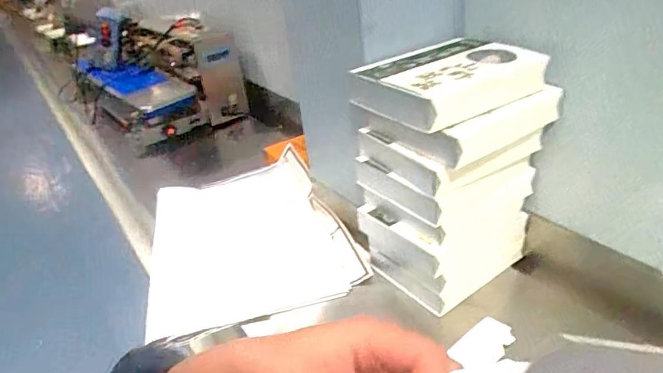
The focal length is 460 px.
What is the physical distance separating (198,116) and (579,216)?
955 millimetres

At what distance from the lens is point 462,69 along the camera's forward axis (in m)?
0.572

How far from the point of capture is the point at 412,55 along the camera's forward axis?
669 mm

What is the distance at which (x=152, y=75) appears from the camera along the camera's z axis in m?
1.301

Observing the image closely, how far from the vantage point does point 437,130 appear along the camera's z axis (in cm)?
53.2

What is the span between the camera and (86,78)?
1433 millimetres

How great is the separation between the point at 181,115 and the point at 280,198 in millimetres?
384

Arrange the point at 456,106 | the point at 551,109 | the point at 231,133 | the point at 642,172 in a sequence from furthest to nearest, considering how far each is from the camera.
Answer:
the point at 231,133
the point at 642,172
the point at 551,109
the point at 456,106

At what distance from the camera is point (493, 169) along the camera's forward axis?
0.629 metres

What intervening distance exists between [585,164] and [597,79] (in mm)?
130

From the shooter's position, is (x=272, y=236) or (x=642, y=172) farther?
(x=272, y=236)

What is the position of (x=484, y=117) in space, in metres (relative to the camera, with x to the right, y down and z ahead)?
(0.186, -0.084, 0.563)

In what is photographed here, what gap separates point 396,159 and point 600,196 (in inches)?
13.48

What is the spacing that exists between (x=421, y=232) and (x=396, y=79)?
0.694 feet

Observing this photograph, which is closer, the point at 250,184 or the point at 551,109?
the point at 551,109

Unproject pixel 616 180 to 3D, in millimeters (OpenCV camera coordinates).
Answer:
(429, -9, 696)

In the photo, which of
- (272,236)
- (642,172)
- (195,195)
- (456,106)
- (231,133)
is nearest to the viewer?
(456,106)

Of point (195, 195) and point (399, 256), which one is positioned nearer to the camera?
point (399, 256)

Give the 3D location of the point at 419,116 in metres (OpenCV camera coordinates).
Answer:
(0.103, -0.083, 0.545)

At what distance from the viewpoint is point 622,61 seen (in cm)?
62.0

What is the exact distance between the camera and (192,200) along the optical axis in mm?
1075

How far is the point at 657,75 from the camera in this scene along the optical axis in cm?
62.3

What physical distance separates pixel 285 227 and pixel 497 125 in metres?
0.686
